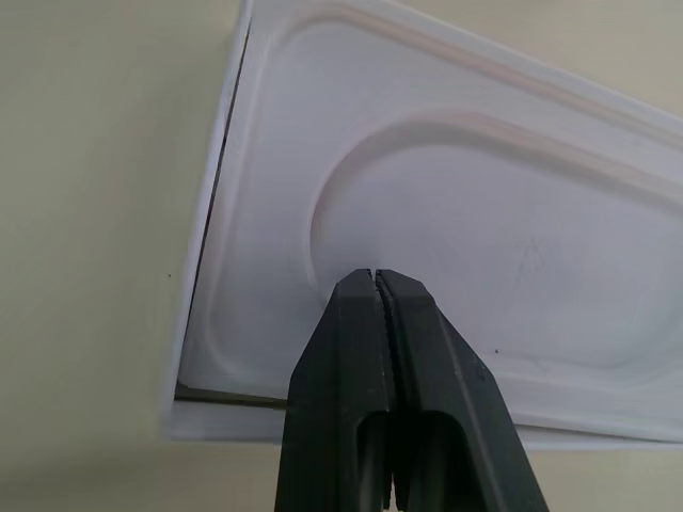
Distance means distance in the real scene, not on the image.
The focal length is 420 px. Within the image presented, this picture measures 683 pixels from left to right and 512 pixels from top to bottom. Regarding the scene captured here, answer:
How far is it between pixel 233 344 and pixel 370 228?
4.0 cm

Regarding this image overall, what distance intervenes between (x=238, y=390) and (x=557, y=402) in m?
0.080

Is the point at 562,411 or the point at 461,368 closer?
the point at 461,368

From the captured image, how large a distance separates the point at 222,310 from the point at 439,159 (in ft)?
0.207

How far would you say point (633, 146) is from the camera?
12.0cm

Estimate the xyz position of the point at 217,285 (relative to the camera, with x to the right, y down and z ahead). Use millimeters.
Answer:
(-24, 6, 87)

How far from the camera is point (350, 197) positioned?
99 millimetres

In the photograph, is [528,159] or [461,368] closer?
[461,368]

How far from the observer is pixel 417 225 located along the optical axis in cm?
10.3

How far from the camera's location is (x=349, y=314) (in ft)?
0.236

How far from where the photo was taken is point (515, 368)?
0.347ft

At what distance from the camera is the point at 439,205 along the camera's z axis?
104 mm

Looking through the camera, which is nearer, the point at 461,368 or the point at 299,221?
the point at 461,368

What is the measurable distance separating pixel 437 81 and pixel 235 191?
0.057 metres

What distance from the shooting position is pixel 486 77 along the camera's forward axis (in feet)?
0.358

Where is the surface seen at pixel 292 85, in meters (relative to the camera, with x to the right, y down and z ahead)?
(-0.010, -0.039, 0.095)

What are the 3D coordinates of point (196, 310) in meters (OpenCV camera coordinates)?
(-0.028, 0.011, 0.085)

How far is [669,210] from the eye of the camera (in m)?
0.123

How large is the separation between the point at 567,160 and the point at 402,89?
5.0cm

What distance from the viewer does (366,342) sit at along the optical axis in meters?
0.066

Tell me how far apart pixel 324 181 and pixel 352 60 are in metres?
0.030
